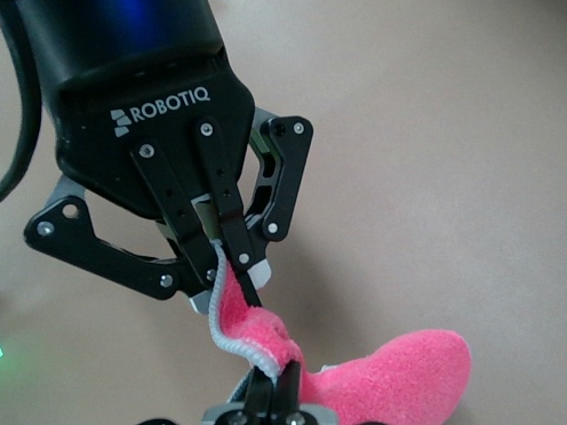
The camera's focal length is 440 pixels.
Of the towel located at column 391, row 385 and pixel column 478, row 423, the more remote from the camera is pixel column 478, row 423.
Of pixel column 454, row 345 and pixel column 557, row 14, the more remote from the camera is pixel column 557, row 14.
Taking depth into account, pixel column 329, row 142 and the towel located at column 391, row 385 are 36.9 cm apart.
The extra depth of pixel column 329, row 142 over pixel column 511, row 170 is 9.4 cm.
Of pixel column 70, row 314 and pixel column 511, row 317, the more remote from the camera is pixel column 70, row 314.
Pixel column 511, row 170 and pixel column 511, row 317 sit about 16.3 cm from each other.
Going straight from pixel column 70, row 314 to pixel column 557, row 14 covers 74.8 cm.
